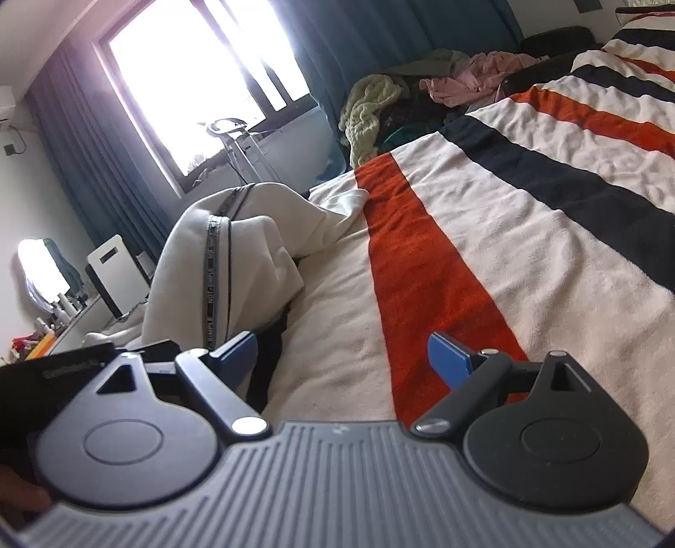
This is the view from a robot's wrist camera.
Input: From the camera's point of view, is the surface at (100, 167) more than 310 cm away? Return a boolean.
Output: false
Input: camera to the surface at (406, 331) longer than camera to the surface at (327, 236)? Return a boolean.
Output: false
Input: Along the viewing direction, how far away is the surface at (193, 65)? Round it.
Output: 158 cm
